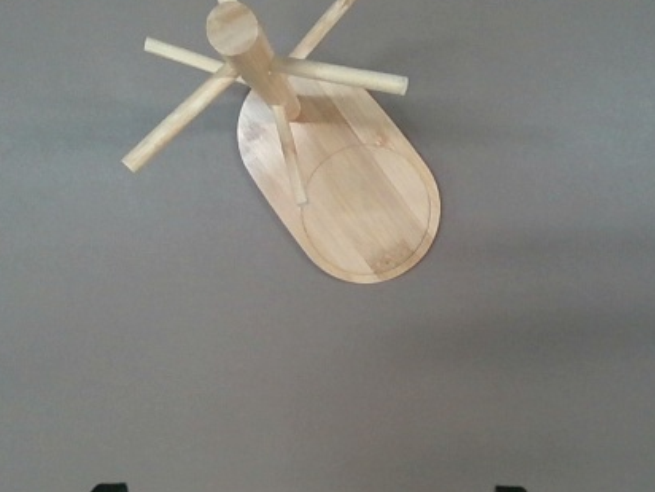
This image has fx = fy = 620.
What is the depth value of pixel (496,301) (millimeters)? The depth of pixel (496,301) is 591 mm.
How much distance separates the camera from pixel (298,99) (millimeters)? In this image, the depth of pixel (298,99) is roughly 571 mm.
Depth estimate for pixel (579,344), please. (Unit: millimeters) Pixel (579,344) is at a depth of 593 mm.
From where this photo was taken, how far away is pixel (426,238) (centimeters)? From where the picture was taken, pixel (426,238) is about 57.8 cm away.
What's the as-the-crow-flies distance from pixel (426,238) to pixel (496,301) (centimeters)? Measured point to point, pixel (426,238) and pixel (496,301) are 9.5 cm apart.
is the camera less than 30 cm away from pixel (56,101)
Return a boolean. False
